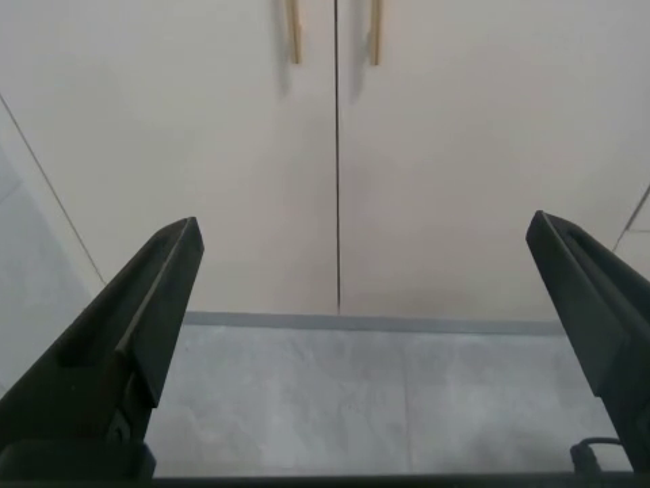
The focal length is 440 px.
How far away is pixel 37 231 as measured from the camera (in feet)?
2.072

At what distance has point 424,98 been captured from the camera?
481 millimetres

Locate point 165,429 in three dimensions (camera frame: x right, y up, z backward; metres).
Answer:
(-0.264, -0.306, -0.730)

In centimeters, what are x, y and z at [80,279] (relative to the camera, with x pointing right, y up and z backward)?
(-40.0, -5.9, -72.7)

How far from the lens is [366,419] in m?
0.732

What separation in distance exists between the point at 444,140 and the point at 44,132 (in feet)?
1.560

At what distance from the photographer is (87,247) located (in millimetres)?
665

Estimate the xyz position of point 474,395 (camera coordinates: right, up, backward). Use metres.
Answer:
(0.259, -0.262, -0.756)

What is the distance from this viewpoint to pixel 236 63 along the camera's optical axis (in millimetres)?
463

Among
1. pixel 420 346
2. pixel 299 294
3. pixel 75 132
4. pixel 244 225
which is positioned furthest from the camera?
pixel 420 346

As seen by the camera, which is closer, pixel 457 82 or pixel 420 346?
pixel 457 82

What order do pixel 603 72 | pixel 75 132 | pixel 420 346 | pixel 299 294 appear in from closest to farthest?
pixel 603 72 < pixel 75 132 < pixel 299 294 < pixel 420 346

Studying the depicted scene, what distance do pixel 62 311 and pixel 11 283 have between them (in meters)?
0.114

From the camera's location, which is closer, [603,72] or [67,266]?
[603,72]

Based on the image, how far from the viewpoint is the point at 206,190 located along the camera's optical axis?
0.577 metres

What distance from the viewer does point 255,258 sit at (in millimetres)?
657

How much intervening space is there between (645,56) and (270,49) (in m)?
0.382

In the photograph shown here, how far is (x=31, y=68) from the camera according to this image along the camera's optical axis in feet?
1.571

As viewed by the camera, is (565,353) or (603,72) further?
(565,353)

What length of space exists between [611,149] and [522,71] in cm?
16.2

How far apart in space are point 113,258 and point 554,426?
2.484 feet

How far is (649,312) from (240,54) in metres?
0.447

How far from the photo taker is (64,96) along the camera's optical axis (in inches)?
19.62
